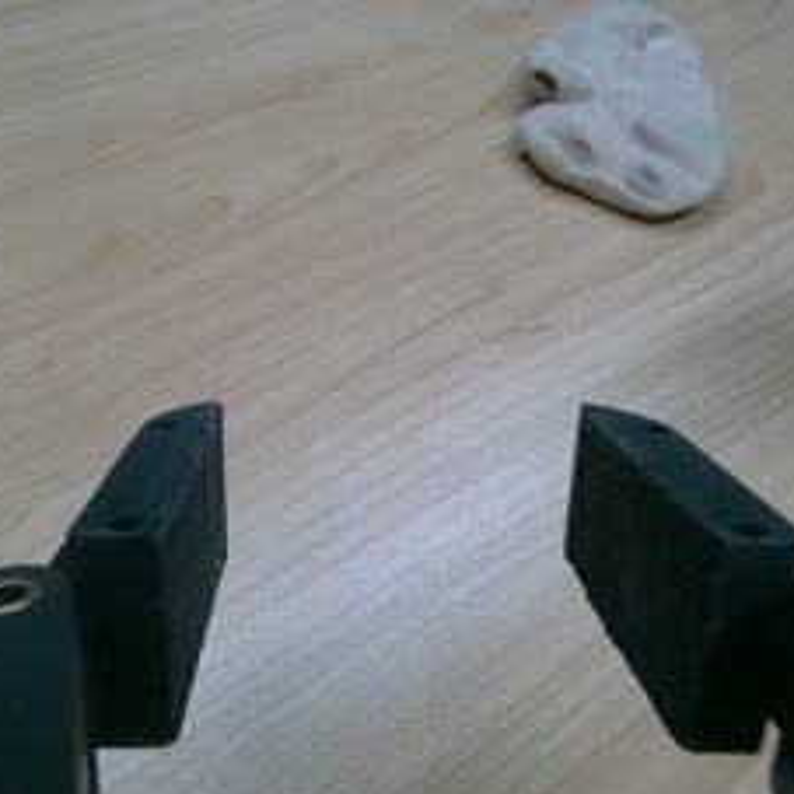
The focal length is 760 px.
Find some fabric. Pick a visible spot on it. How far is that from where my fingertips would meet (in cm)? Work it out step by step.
Where the fingertips would meet: pixel (390, 470), depth ~ 11.4 cm
Fabric: pixel (620, 138), depth ~ 28.6 cm
Forward = object depth - fingertip depth = 28.6 - 11.4 = 17.2 cm
Right of the fingertips ~ 10.2 cm
Down from the fingertips ~ -11.4 cm
Straight-line distance = sqrt(forward**2 + right**2 + down**2) = sqrt(17.2**2 + 10.2**2 + (-11.4)**2) = 23.0 cm
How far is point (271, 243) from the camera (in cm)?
26.1
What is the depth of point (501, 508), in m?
0.192
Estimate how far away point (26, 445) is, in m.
0.203
